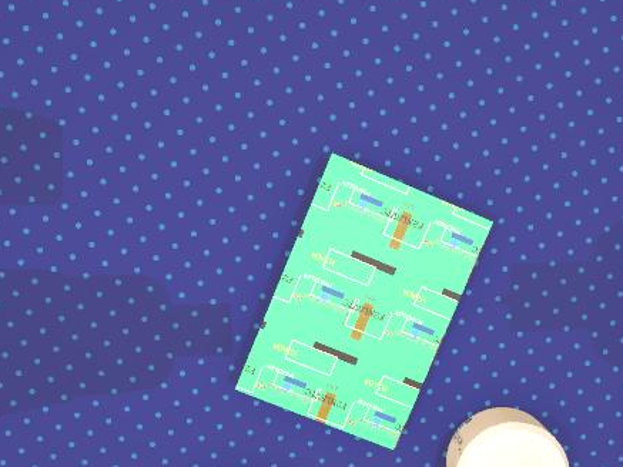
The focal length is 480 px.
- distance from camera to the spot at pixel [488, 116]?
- ~35.1 cm
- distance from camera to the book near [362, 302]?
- ~33.7 cm
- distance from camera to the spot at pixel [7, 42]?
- ~36.8 cm
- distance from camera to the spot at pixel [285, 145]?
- ~36.0 cm
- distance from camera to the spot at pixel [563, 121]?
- ~34.8 cm
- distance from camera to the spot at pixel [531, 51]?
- ~34.8 cm
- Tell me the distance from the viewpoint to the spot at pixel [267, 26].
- ~35.8 cm
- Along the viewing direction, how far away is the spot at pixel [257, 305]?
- ~36.6 cm
